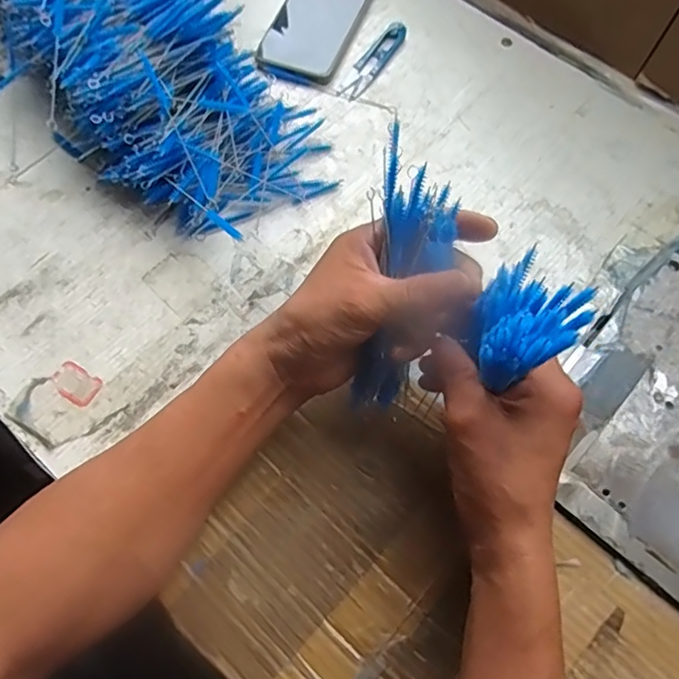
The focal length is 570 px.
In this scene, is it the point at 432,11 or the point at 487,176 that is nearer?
the point at 487,176

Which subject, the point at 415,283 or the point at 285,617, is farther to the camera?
the point at 285,617

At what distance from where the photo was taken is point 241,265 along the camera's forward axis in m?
0.459

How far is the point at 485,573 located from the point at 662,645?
145mm

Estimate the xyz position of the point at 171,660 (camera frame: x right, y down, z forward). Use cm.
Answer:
(-14.0, 26.9, 47.6)

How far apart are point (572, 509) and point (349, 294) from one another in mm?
207

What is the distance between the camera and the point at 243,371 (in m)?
0.342

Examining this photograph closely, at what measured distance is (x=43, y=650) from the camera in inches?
12.17

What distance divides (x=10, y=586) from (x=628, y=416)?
39.7cm

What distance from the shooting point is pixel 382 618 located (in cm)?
35.2

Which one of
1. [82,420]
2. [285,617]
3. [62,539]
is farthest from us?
[82,420]

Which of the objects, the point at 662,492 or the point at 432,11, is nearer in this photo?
the point at 662,492

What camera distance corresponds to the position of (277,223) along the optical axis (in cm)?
47.4

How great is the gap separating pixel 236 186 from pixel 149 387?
17.7cm

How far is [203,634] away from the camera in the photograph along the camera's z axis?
348 mm

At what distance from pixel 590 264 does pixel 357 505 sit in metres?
0.272

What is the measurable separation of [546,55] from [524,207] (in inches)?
7.48

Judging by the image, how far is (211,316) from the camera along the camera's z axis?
0.440 m

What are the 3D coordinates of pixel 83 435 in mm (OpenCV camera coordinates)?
(-180, 67, 401)

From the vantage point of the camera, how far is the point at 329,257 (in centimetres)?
34.9

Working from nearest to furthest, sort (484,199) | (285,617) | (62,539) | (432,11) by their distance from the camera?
(62,539), (285,617), (484,199), (432,11)

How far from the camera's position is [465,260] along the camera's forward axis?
338 mm

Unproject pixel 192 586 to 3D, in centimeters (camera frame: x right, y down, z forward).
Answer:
(-9.3, 15.6, 36.1)
